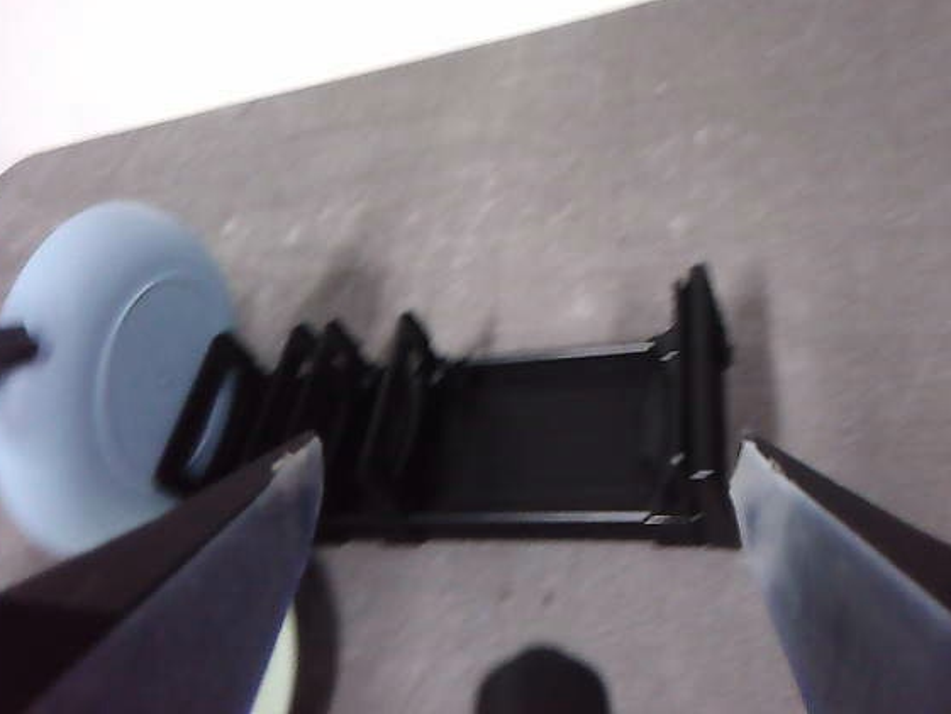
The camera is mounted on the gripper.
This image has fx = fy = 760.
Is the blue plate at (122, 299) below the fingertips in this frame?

No.

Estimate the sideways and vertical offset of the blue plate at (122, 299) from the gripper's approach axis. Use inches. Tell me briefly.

Move the gripper 8.1 inches left and 2.6 inches down.

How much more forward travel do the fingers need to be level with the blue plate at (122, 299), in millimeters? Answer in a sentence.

The forward distance from the fingertips along the gripper's axis to the blue plate at (122, 299) is 247 millimeters.

